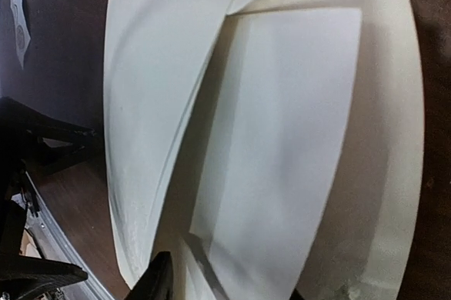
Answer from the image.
side-to-side offset of the envelope @ [236, 149] from fingertips Answer: right by 8 millimeters
Camera distance of the envelope @ [236, 149]? Answer: 85 millimeters
